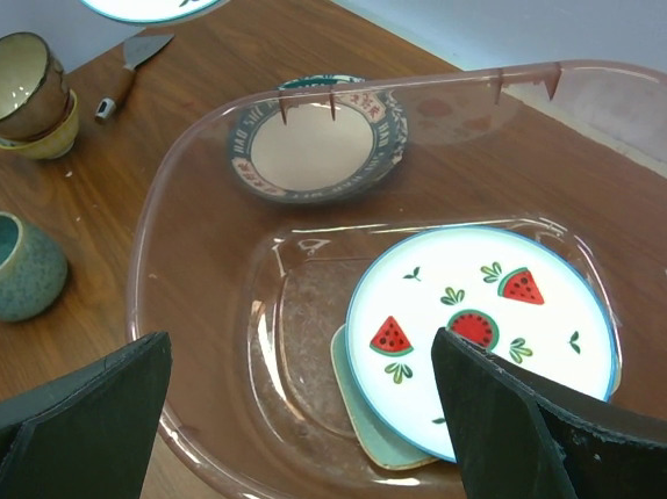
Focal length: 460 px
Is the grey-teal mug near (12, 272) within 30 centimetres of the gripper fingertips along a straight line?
no
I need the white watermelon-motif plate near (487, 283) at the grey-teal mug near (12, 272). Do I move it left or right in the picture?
left
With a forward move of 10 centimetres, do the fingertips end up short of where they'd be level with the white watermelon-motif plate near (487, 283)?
yes
